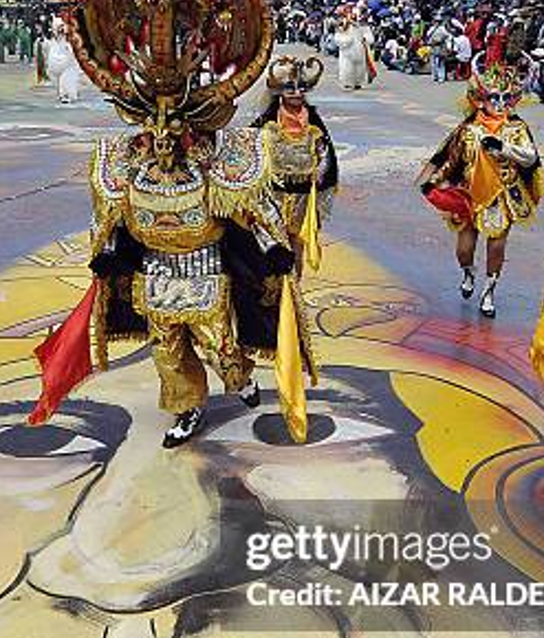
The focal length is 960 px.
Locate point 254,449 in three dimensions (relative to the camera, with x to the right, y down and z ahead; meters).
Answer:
(-0.08, 0.60, 4.38)

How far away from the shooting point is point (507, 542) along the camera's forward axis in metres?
3.68

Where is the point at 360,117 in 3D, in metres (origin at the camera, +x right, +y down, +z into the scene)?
(1.31, -3.02, 14.64)

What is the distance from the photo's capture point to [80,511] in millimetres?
3853

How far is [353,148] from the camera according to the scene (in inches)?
474

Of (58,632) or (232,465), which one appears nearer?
(58,632)

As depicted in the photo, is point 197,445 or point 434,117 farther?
point 434,117

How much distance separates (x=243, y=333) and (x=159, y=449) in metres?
0.66

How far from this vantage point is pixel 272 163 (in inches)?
158

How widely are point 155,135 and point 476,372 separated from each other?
233 centimetres

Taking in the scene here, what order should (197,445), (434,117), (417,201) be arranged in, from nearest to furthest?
(197,445) < (417,201) < (434,117)

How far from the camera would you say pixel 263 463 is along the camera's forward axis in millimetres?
4253

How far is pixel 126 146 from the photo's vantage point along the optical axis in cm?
403

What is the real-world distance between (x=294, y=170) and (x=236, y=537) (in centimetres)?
259

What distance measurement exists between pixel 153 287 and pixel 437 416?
1.57 metres

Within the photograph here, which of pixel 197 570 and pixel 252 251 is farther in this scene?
pixel 252 251

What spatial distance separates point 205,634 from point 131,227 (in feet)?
5.66

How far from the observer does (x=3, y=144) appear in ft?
41.7

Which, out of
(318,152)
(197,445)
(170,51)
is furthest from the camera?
(318,152)

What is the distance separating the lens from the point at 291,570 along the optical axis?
11.5 feet

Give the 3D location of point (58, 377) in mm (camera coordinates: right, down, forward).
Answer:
(-948, 259, 4194)

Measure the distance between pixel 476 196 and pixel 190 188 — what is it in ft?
8.62

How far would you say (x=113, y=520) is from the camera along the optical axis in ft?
12.5
